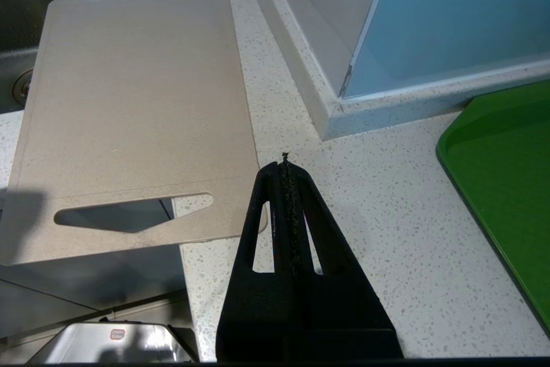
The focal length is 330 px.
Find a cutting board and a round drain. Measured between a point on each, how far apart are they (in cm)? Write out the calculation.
Cutting board: pixel (135, 134), depth ≈ 35.4 cm
Round drain: pixel (18, 93), depth ≈ 66.2 cm
Gap in the image plane ≈ 37.5 cm
Depth gap = 66.2 − 35.4 = 30.8 cm
Straight-line distance = √(gap in the image plane² + depth gap²) = √(37.5² + 30.8²) = 48.5 cm
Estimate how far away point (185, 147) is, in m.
0.348
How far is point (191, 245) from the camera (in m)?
0.307
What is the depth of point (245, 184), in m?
0.329
